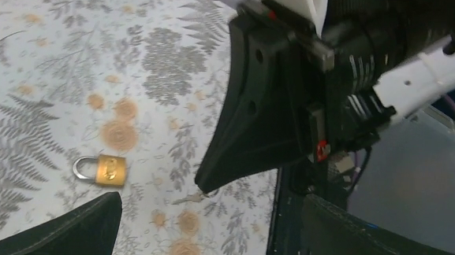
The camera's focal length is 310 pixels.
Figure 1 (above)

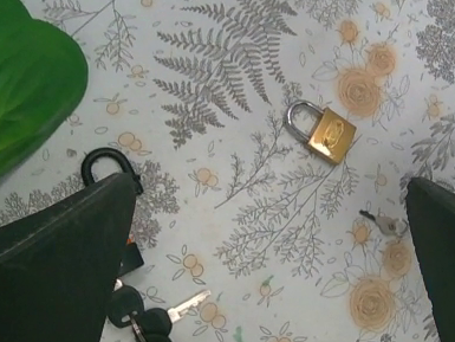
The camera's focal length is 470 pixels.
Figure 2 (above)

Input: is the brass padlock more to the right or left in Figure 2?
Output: right
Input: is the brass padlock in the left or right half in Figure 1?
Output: left
